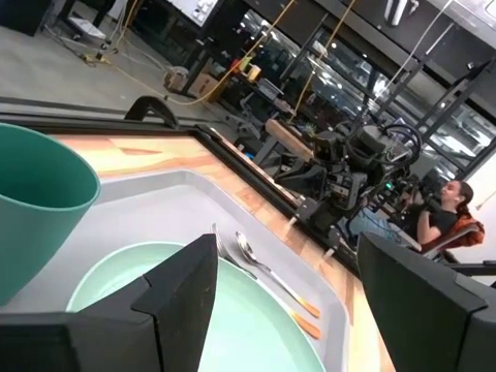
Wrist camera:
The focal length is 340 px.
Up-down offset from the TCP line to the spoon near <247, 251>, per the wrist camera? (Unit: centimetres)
down 19.7 cm
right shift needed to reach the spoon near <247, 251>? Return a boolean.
false
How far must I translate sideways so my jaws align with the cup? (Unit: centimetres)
left 17.3 cm
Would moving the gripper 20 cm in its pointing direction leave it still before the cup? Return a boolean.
false
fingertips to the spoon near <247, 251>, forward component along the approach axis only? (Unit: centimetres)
33.4 cm
